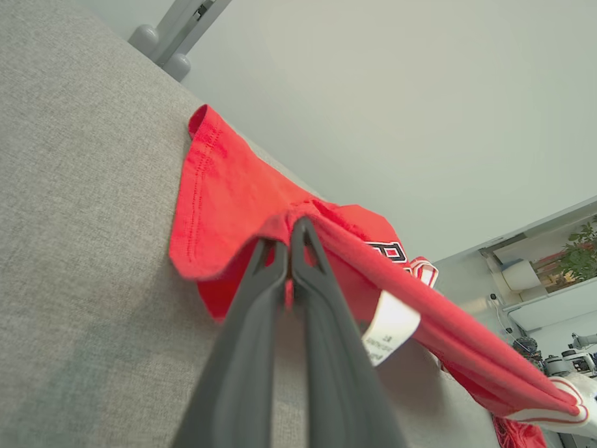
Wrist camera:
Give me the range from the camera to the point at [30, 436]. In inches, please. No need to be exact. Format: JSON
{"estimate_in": 4}
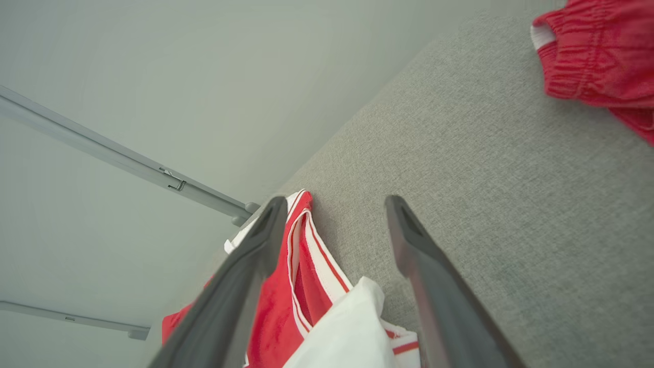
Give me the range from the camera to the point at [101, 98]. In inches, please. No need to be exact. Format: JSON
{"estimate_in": 20}
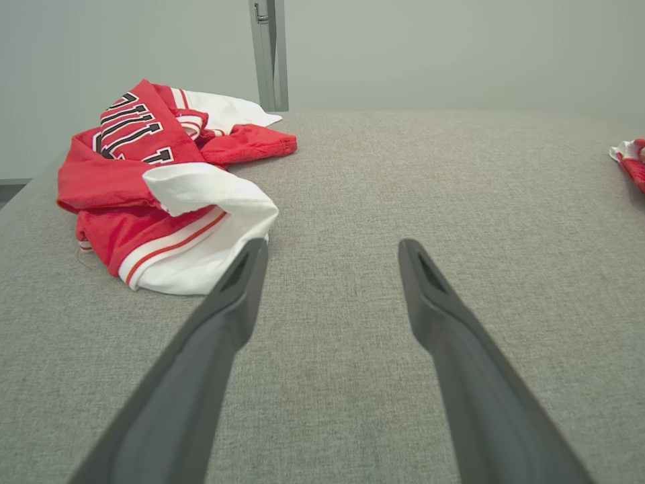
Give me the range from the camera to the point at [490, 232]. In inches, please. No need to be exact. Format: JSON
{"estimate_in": 9}
